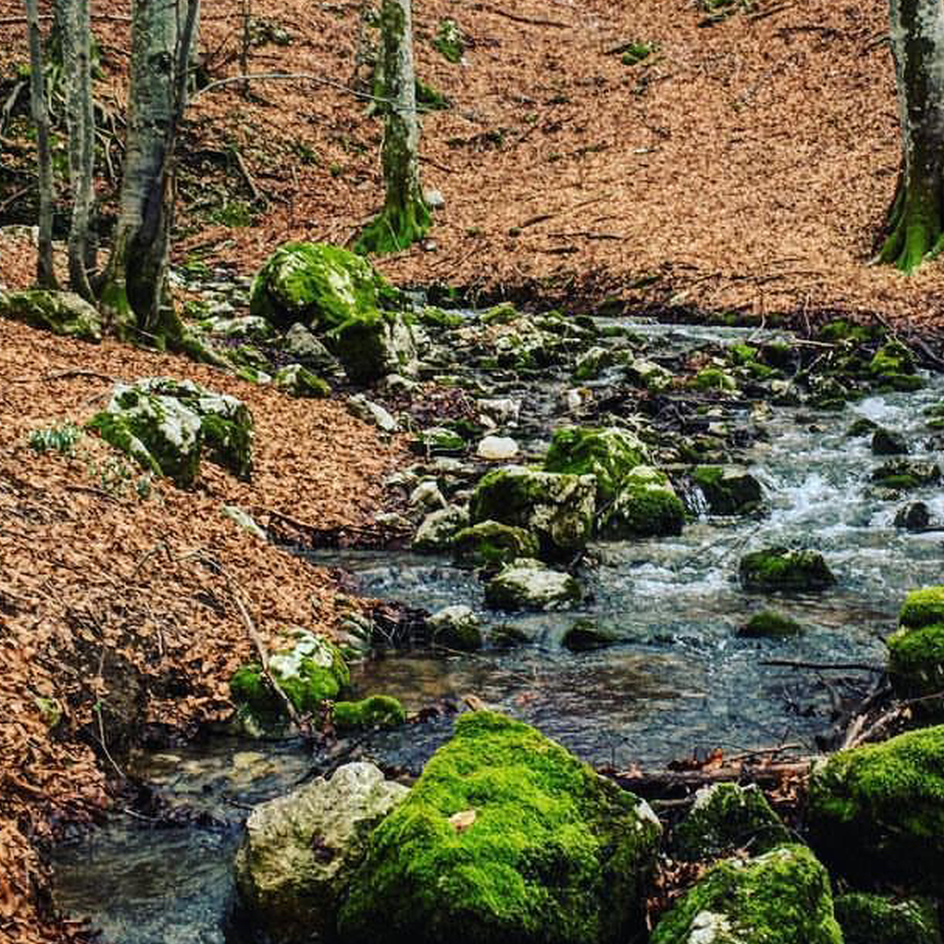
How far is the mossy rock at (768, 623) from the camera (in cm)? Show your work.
Opposite edges: (737, 625), (800, 626)
Physical size ≈ 28.5 cm
Apparent size = √((800 − 737)² + (626 − 625)²) = 63 px
Focal length ≈ 1260 px
Distance from the camera = focal length × physical size ÷ apparent size = 1260 × 28.5 ÷ 63 = 570.0 cm
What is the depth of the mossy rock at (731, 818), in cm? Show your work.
Opposite edges: (669, 852), (791, 830)
Physical size ≈ 38.2 cm
Apparent size = √((791 − 669)² + (852 − 830)²) = 124 px
Distance from the camera = focal length × physical size ÷ apparent size = 1260 × 38.2 ÷ 124 = 388.2 cm
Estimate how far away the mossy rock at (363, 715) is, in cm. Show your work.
Opposite edges: (329, 721), (407, 710)
Physical size ≈ 30.4 cm
Apparent size = √((407 − 329)² + (721 − 710)²) = 79 px
Distance from the camera = focal length × physical size ÷ apparent size = 1260 × 30.4 ÷ 79 = 484.9 cm
